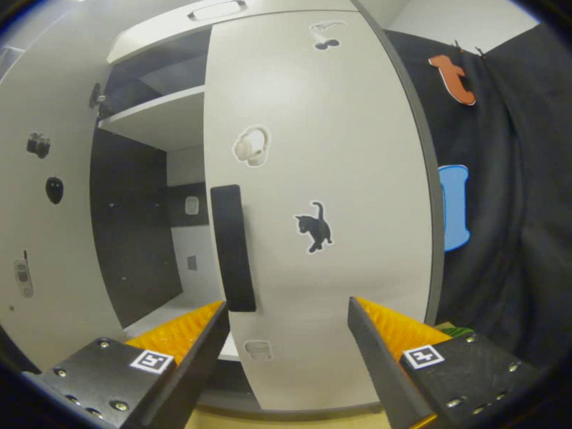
the surface at [115, 189] observed depth	35.0cm
camera range to the surface at [128, 112]	29.4cm
the surface at [87, 206]/the surface at [379, 355] farther from lens	the surface at [87, 206]
3D distance between the surface at [128, 112] and the surface at [379, 355]	47.6cm
camera range to the surface at [313, 272]	24.3cm
the surface at [409, 181] distance to camera	22.3cm
the surface at [345, 165] distance from viewpoint	23.1cm
